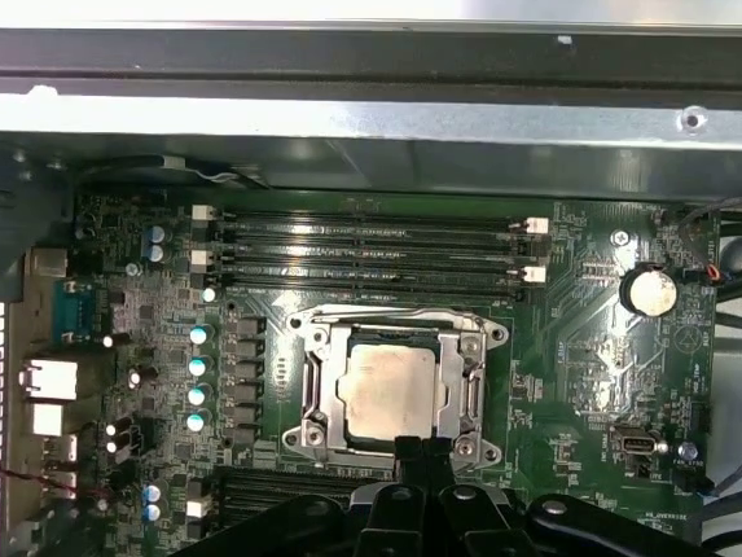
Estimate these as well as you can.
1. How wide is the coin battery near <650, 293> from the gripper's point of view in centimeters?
2.5 cm
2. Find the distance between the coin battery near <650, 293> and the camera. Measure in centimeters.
22.4 cm
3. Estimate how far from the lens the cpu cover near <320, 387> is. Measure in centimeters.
23.8 cm
